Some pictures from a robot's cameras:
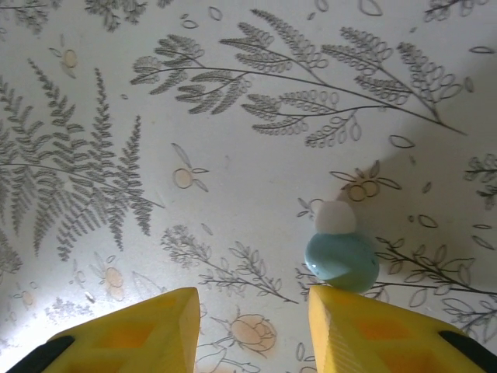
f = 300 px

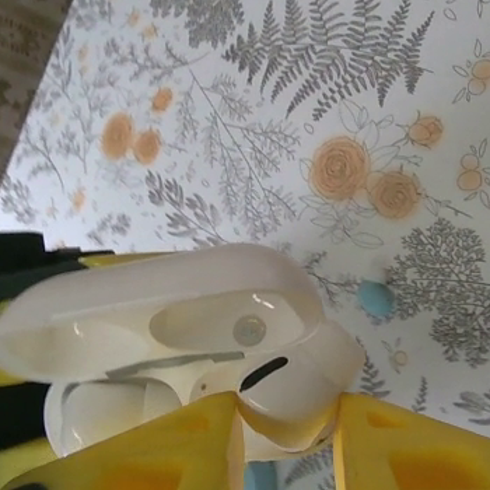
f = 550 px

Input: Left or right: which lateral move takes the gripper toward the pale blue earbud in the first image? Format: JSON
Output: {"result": "right"}
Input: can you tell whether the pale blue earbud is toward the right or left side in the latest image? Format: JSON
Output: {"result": "right"}
